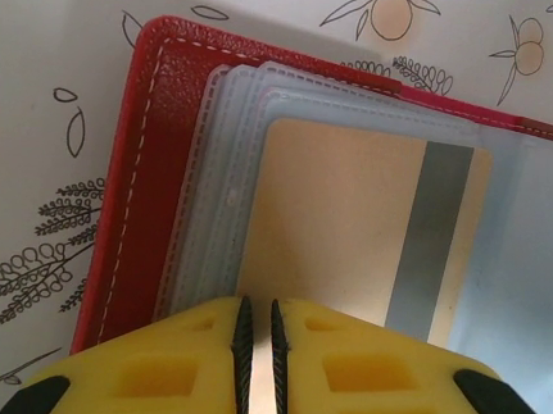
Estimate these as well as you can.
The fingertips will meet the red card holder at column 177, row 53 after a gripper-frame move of 1.4 centimetres to the left, 4.8 centimetres up and 1.1 centimetres forward.
